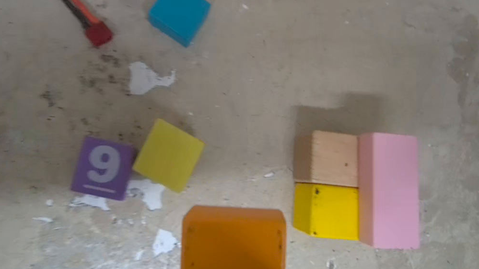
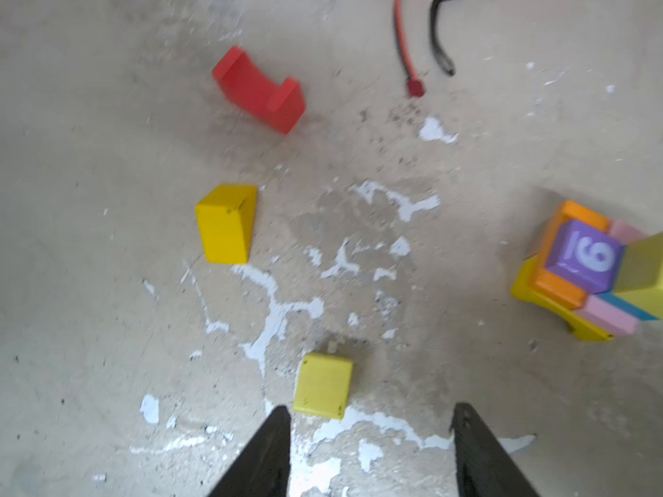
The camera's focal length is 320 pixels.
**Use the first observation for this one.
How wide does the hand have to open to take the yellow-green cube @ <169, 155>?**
Approximately 3.0 cm.

